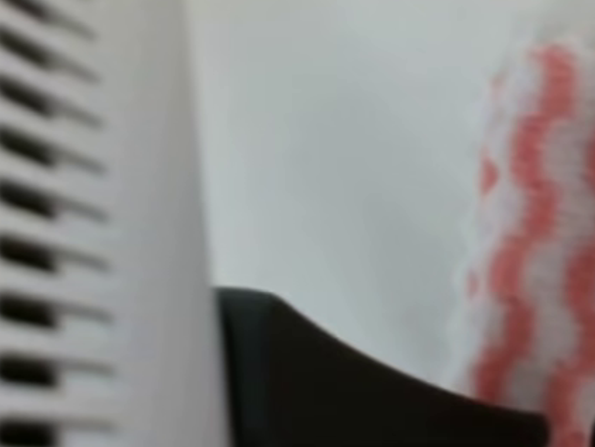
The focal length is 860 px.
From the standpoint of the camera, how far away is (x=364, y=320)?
0.193m

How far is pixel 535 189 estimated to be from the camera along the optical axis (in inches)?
5.93

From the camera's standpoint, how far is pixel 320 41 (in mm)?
199

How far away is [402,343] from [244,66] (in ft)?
0.250

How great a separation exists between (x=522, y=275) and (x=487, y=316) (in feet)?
0.033

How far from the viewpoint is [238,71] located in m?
0.210

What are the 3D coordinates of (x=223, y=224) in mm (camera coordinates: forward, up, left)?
(213, 0, 18)

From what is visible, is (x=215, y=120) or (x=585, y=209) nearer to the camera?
(x=585, y=209)

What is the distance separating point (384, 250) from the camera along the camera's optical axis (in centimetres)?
19.1

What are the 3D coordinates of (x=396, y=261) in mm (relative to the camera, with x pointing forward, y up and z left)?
(189, -8, -22)

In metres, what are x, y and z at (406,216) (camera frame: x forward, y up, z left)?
(0.188, 0.002, -0.024)

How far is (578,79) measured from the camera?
0.485ft

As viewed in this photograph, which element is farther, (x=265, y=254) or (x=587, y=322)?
(x=265, y=254)

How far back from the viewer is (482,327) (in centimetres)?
15.6

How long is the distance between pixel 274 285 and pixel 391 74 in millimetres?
56

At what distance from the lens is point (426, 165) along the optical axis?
0.185 m

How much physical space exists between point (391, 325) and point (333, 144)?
0.043m

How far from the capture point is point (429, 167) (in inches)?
7.27

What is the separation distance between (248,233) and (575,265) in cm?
8.7
